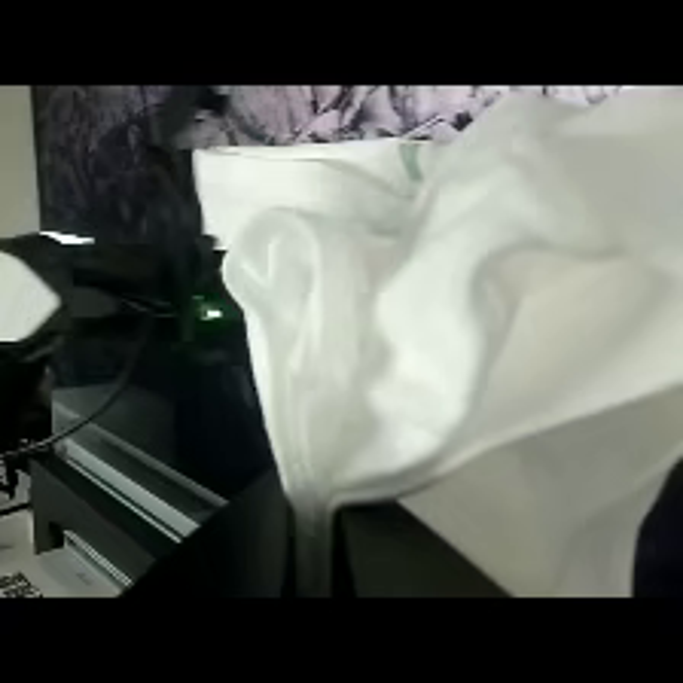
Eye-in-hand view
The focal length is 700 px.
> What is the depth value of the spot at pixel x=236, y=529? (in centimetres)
11.9 centimetres
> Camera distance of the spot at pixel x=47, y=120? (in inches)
36.7 inches
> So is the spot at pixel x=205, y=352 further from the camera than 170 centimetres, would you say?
no
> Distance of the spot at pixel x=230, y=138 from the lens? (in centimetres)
62.3 centimetres
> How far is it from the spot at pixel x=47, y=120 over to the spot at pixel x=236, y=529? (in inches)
37.4 inches
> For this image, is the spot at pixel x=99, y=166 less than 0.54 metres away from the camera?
no
